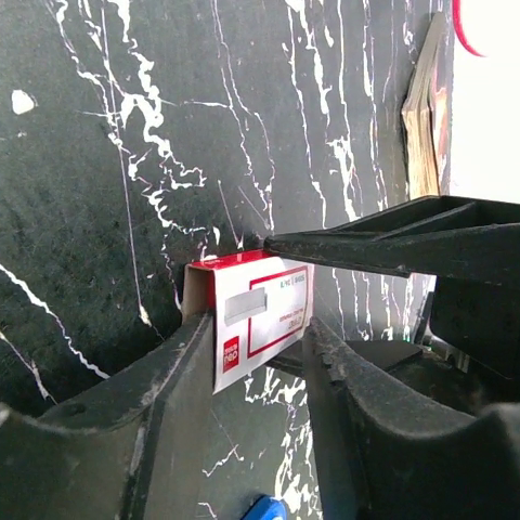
For the fingertips to be even with the small red-and-white cardboard box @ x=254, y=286, the arm must advance 0.013 m.
